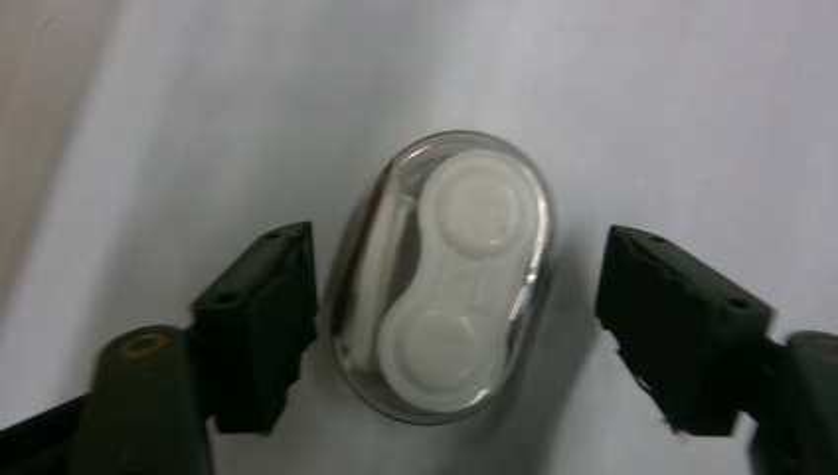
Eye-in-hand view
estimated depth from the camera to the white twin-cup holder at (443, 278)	9.0cm.
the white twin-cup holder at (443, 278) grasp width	3.9cm.
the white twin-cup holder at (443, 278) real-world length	6.3cm.
